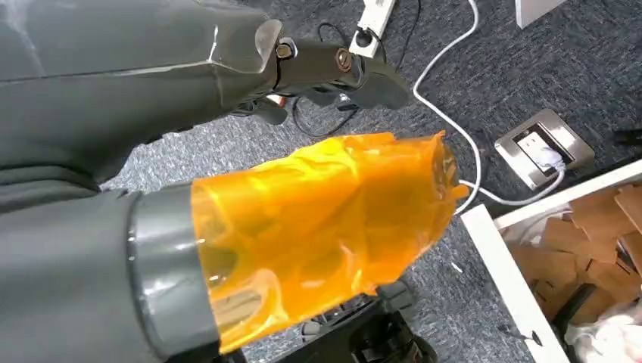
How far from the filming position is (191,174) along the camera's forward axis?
0.783 meters

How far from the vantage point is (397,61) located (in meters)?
0.661

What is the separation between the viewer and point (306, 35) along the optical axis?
0.736 m

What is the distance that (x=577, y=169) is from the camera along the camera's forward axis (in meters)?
0.530
